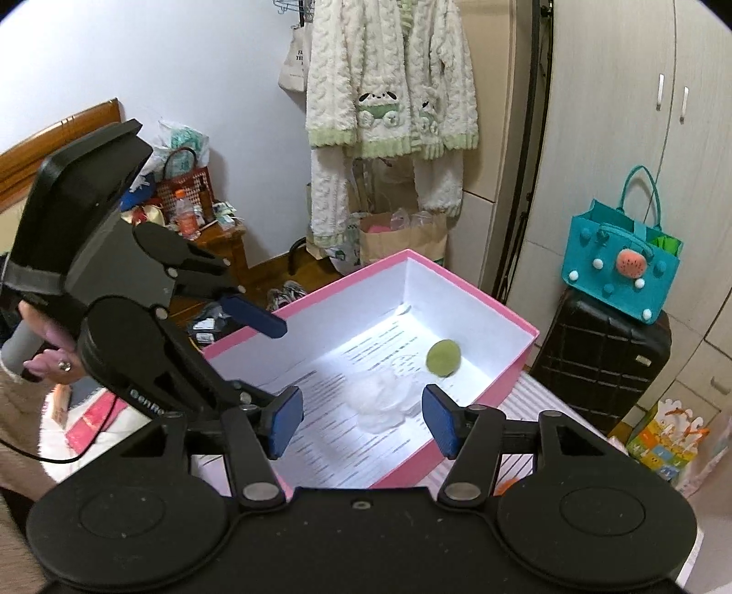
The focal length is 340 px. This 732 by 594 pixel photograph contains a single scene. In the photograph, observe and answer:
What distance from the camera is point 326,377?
1.367 ft

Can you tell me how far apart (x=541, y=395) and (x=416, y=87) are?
0.869 m

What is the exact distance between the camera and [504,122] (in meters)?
0.917

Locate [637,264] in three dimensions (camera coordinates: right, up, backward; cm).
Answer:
(62.2, 11.7, -57.1)

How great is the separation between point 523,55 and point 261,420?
124.7 cm

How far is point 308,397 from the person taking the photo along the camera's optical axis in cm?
39.4

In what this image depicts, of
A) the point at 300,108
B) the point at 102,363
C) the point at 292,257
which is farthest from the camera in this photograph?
the point at 292,257

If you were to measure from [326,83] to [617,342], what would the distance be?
97.9 centimetres

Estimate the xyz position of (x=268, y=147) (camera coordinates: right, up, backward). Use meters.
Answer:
(-0.396, 0.729, -1.304)

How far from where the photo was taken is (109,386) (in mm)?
115

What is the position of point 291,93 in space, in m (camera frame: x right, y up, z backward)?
(-0.295, 0.954, -1.210)

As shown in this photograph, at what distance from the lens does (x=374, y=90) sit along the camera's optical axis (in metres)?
0.750

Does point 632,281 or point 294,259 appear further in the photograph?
point 294,259

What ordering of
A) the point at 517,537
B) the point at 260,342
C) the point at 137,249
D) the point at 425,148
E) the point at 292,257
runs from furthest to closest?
the point at 292,257 → the point at 425,148 → the point at 260,342 → the point at 137,249 → the point at 517,537

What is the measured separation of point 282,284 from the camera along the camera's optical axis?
1607mm

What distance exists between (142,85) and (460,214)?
133.5cm

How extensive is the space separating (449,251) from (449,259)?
0.037 metres

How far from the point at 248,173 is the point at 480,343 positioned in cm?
129.0

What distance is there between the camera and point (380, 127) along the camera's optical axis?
82.2 centimetres

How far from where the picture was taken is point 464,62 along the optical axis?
0.781 meters

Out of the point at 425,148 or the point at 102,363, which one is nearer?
the point at 102,363

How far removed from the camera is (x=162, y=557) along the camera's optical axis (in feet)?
0.113

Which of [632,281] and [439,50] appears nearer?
[632,281]
